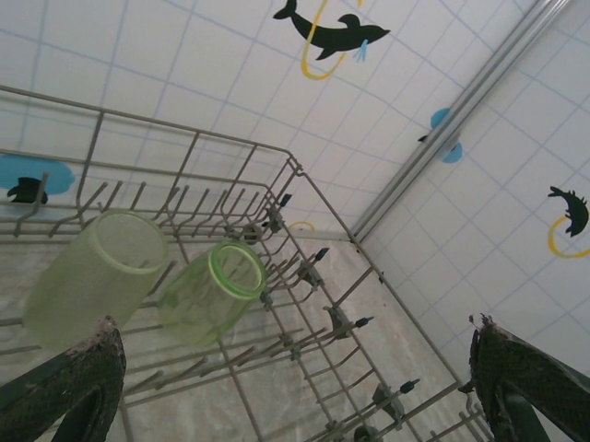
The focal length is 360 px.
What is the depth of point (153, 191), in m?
0.527
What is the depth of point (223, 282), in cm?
32.1
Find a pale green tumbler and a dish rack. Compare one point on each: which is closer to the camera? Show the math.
Pale green tumbler: at (101, 276), depth ≈ 24.6 cm
Dish rack: at (246, 220), depth ≈ 60.2 cm
Compare the depths: 24.6 < 60.2
Closer: pale green tumbler
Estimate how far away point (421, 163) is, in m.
0.736
